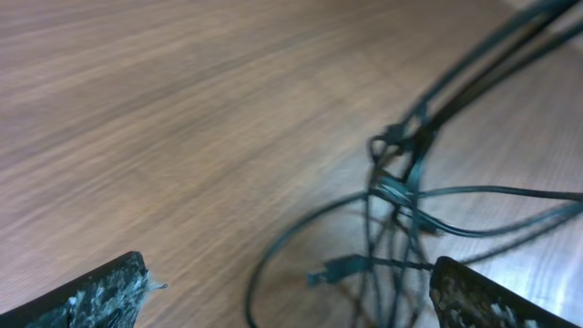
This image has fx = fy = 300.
<question>how much further back is the spot at (512, 160) compared to the spot at (157, 152)
Measure in metres. Answer in JSON.</question>
<answer>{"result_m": 0.108}</answer>
<question>From where this photo was taken, how far away is the spot at (464, 126)? Measure in metres. Answer in JSON.</question>
<answer>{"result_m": 0.366}</answer>
<question>does the spot at (177, 203) sit further than 0.1 m away from the lens
Answer in JSON.</question>
<answer>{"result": true}</answer>
<question>is the spot at (15, 128) closer than 0.35 m to the camera
Answer in JSON.</question>
<answer>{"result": true}</answer>
<question>the depth at the spot at (569, 146)? Measure in metres. Answer in JSON.</question>
<answer>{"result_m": 0.401}</answer>
